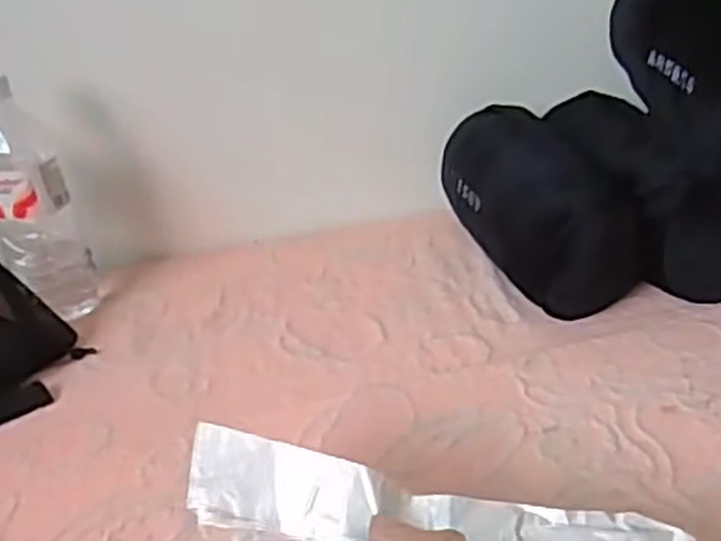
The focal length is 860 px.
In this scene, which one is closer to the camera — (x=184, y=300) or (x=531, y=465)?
(x=531, y=465)

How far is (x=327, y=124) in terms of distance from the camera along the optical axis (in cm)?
112.7

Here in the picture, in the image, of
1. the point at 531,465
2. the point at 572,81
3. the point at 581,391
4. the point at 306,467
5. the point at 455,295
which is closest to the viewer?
the point at 306,467

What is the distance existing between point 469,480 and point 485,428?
58 millimetres

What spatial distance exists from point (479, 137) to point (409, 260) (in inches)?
5.61

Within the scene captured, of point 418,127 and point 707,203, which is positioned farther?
point 418,127

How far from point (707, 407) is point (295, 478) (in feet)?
1.04

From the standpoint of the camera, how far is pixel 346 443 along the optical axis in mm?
627

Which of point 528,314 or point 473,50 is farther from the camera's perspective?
point 473,50

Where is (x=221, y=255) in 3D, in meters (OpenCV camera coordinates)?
(-0.140, -0.014, 0.933)

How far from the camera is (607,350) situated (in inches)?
26.99

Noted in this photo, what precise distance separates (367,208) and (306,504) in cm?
69.3

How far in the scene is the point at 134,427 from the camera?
68.4cm

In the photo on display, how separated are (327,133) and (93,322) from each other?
418 mm

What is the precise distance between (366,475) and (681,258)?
1.233 ft

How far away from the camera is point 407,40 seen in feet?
3.61

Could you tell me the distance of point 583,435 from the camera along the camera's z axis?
59.6 centimetres

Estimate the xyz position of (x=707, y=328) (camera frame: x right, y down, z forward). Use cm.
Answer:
(29.5, 4.9, 69.0)

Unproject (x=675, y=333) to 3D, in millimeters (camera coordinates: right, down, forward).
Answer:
(267, 53, 692)

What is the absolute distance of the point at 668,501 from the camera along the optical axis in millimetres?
521

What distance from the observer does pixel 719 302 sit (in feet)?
2.34

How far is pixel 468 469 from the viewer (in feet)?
1.91

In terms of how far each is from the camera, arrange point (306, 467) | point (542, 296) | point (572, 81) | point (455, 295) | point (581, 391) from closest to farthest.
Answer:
point (306, 467), point (581, 391), point (542, 296), point (455, 295), point (572, 81)
